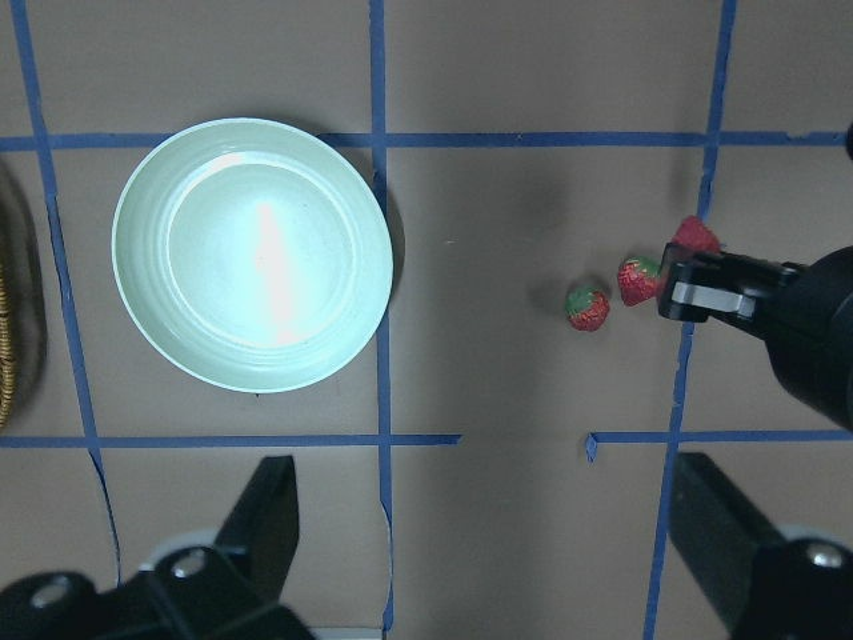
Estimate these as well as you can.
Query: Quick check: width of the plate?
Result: Something like 19.5 cm.
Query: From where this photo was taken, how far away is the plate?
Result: 46.2 cm.
